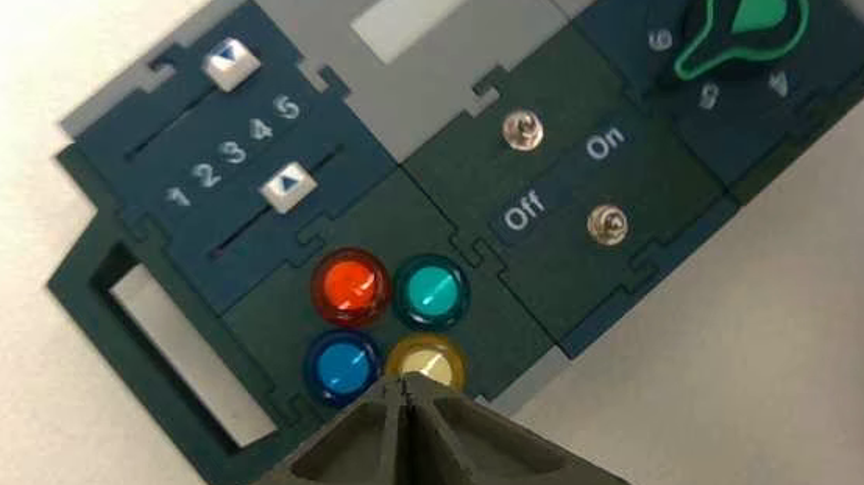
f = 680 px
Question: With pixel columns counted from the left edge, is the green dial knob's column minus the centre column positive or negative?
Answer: positive

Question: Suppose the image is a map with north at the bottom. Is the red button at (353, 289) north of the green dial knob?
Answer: yes

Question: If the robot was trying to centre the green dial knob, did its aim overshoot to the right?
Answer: no

